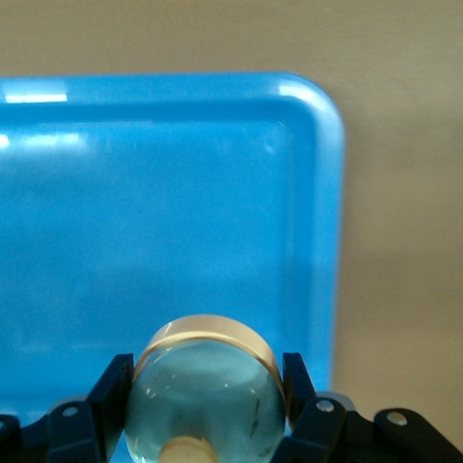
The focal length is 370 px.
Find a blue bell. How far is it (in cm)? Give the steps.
Position in the image: (204, 370)
Opposite edges: (131, 388), (283, 388)
Apparent size = 283 - 131 = 152 px
True size ≈ 5.5 cm
Depth = focal length * true size / apparent size = 370 * 5.5 / 152 = 13.4 cm
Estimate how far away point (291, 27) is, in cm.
21.7
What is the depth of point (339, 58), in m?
0.221
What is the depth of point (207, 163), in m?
0.235
